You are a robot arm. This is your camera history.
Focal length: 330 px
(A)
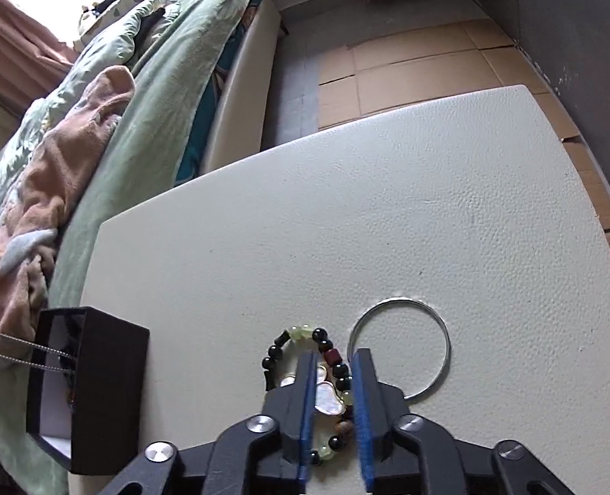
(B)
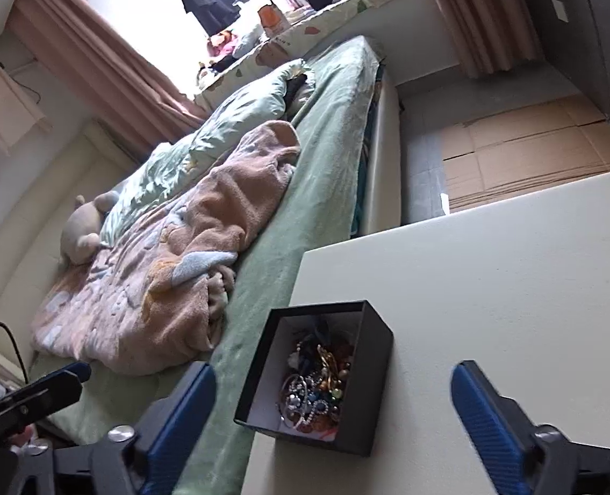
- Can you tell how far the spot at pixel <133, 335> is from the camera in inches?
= 17.2
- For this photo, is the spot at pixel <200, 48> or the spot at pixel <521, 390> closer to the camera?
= spot at pixel <521, 390>
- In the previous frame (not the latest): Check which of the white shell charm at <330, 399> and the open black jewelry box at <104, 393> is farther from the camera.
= open black jewelry box
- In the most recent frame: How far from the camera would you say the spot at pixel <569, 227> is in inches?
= 9.1
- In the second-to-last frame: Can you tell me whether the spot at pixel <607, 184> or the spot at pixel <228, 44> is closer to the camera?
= spot at pixel <607, 184>
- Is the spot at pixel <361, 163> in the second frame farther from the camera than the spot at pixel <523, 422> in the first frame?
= yes
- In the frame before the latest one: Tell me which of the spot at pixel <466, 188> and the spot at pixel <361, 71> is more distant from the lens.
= spot at pixel <361, 71>
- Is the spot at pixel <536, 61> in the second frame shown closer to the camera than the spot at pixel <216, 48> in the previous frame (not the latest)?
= no
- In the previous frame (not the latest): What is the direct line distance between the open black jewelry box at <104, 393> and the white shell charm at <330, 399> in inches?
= 6.1
